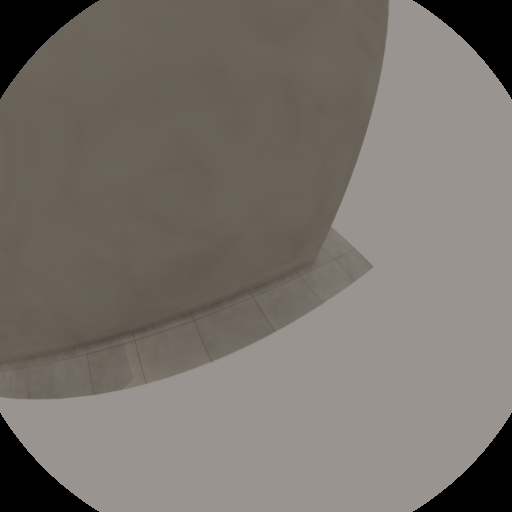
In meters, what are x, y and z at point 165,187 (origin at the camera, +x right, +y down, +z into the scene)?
(-0.305, -0.231, 0.527)

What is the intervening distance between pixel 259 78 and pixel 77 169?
63.4cm

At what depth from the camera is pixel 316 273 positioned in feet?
4.92

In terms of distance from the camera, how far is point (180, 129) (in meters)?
0.42

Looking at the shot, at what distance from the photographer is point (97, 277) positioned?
57.5cm

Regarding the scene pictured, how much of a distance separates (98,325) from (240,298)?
99.5cm

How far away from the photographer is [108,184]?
40.1 centimetres

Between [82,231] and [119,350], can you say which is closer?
[82,231]

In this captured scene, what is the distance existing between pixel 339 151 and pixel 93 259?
1270mm

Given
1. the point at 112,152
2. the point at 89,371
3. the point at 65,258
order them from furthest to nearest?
the point at 89,371 → the point at 65,258 → the point at 112,152

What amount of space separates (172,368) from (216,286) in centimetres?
59.3

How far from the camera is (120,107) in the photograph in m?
0.27

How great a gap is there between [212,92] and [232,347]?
122.9 cm

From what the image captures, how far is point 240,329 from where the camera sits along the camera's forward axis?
1101 mm

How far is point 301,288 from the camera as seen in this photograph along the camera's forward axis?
137.6 cm

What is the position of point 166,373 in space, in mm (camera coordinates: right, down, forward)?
(-532, 698, 825)

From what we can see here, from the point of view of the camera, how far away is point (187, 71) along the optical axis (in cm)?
28.8

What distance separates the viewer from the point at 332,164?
837 mm

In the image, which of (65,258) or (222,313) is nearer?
(65,258)

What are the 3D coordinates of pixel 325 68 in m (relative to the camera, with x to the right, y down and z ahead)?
(0.281, -0.759, 0.407)

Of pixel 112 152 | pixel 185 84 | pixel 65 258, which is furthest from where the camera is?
pixel 65 258

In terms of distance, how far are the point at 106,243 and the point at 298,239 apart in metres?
1.08
